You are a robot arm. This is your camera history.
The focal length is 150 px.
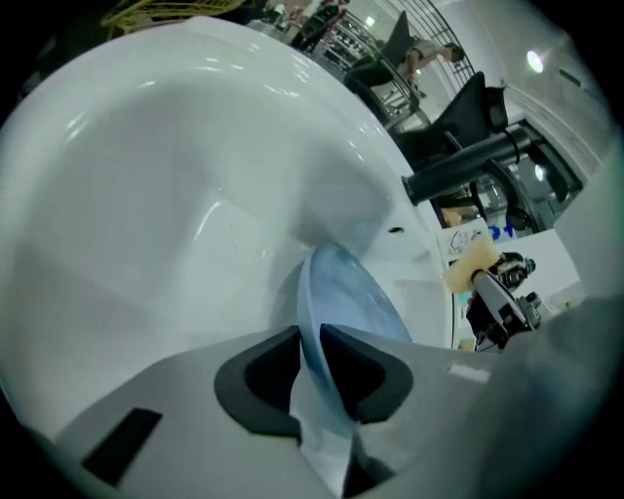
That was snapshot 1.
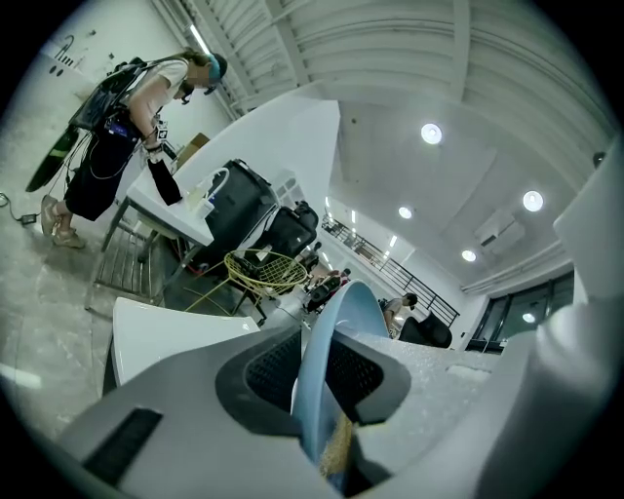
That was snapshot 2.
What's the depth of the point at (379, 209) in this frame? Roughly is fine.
The point at (379, 209) sits about 598 cm away.
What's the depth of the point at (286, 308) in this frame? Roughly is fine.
Roughly 239 cm.
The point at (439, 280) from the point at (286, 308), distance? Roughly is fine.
Roughly 562 cm in a straight line.
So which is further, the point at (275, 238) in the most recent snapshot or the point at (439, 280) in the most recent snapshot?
The point at (439, 280) in the most recent snapshot sits farther back.
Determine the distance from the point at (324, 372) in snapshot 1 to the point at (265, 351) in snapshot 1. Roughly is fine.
About 4 cm apart.
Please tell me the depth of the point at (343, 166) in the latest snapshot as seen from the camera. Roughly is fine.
It's about 580 cm away.
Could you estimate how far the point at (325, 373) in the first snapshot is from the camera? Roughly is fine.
It's 7 cm away.
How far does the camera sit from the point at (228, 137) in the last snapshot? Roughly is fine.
It's about 106 cm away.
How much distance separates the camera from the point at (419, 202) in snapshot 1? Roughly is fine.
17 cm from the camera.
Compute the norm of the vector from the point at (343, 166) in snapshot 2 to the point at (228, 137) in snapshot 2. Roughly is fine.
Just about 586 cm.
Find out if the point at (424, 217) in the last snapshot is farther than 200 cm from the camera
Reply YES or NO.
YES.
